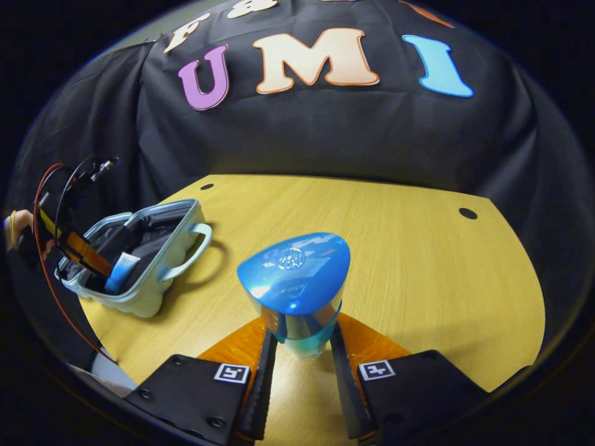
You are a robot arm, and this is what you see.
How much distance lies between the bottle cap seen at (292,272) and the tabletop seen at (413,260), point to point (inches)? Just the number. 11.8
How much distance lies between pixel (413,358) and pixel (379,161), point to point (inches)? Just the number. 22.9
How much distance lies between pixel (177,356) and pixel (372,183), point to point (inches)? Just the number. 24.3
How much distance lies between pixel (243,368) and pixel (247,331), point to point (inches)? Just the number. 1.8
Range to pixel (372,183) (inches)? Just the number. 22.3
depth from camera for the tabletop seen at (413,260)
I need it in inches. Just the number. 11.4
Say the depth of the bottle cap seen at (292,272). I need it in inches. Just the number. 2.7
